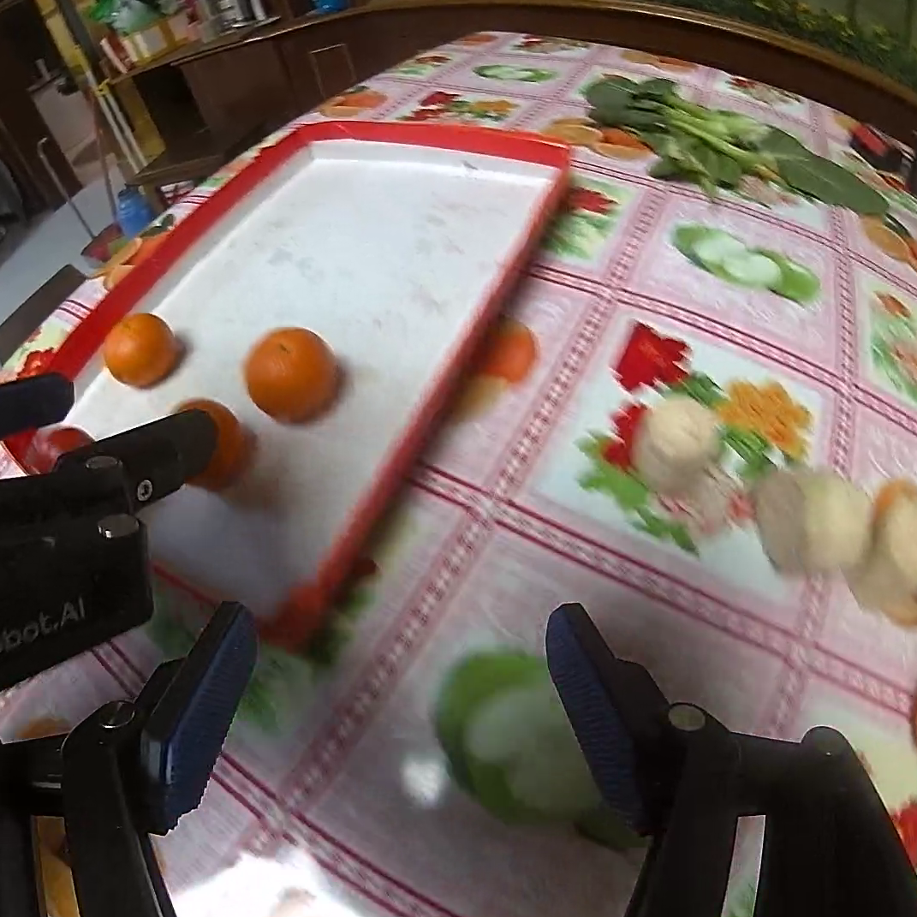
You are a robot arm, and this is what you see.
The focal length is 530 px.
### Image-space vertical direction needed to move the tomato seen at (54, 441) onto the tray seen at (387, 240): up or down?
Up.

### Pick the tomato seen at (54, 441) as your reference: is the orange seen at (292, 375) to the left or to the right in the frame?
Right.

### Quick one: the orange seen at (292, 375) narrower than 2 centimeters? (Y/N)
N.

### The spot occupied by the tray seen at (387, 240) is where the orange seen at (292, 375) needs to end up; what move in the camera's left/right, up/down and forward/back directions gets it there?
Right: 3.4 centimeters; up: 8.9 centimeters; forward: 7.6 centimeters.

